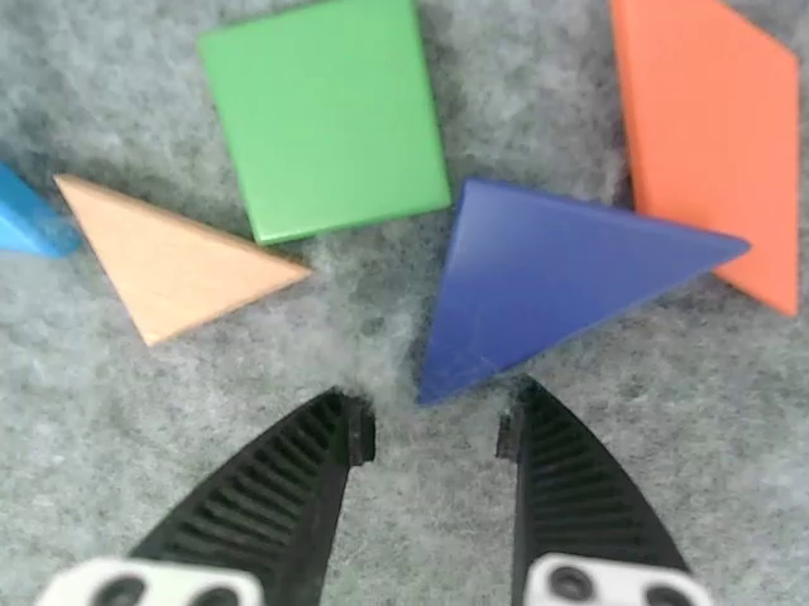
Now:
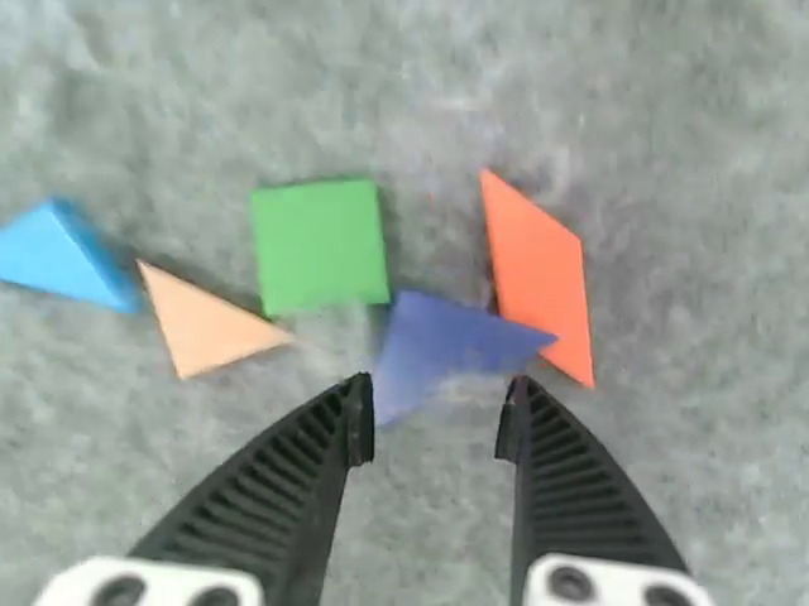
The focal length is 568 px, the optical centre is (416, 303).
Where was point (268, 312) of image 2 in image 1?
[262, 237]
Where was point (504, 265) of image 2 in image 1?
[650, 121]
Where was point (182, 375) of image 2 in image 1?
[156, 339]
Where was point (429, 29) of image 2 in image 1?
out of view
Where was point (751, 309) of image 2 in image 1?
out of view
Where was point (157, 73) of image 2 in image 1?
out of view
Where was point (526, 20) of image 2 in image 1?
out of view
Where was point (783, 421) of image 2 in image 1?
out of view
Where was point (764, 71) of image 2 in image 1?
out of view
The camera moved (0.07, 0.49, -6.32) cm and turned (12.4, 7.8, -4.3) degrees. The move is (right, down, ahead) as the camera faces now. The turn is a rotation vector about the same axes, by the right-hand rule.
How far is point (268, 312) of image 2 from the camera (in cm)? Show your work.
Match in image 1: (262, 237)
Lens distortion: small
Without the rotation = (262, 237) rotated by (-12.4, -7.8, 4.3) degrees = (177, 345)
Shift in x = 177 - 268 = -91 px
Pixels from centre = 177 - 416 = -239 px
Depth = (focal length * move right - pixels from centre * move ahead) / shift = (568 * 0.07 - (-239) * (-6.32)) / (-91) = (39.76 - 1510.48) / (-91) = -1470.72 / (-91) = 16.2 cm
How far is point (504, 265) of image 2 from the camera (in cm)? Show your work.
Match in image 1: (650, 121)
Lens distortion: small
Without the rotation = (650, 121) rotated by (-12.4, -7.8, 4.3) degrees = (564, 268)
Shift in x = 564 - 504 = 60 px
Pixels from centre = 564 - 416 = 148 px
Depth = (focal length * move right - pixels from centre * move ahead) / shift = (568 * 0.07 - 148 * (-6.32)) / 60 = (39.76 - (-935.36)) / 60 = 975.12 / 60 = 16.3 cm
